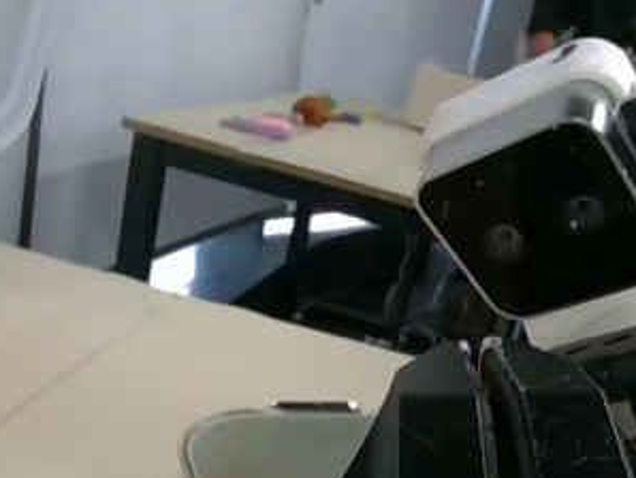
Q: Checking: how far is pixel (37, 374) from my camera right now? A rough figure will do.
A: 0.57 metres
Q: At what distance from the camera does pixel (583, 295) appear? A rough figure will do.
A: 0.15 metres
Q: From where the camera sits, does pixel (368, 461) lie nearer than pixel (351, 197)? Write 1 for yes and 0 for no.
A: 1
Q: What's the as-the-crow-flies distance from pixel (491, 131) to pixel (583, 295)? A rough figure will do.
A: 0.04 metres
